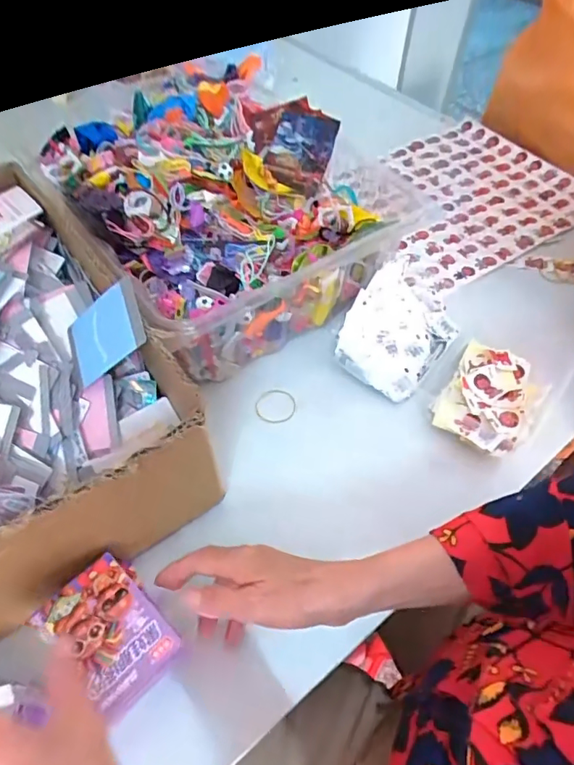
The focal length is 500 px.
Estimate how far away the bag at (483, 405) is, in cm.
53.5
